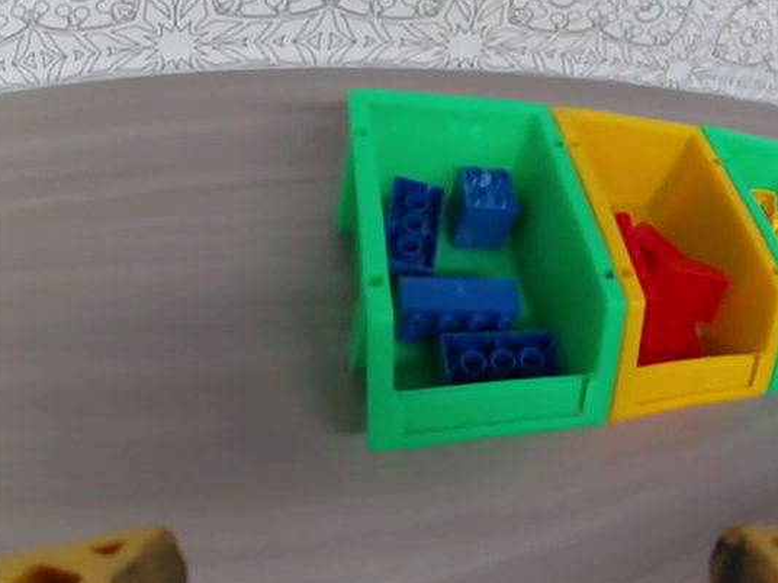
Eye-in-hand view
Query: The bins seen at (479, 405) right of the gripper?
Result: yep
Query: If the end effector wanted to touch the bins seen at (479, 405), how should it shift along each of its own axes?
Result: 0.7 inches to the right, 3.6 inches down, 6.1 inches forward
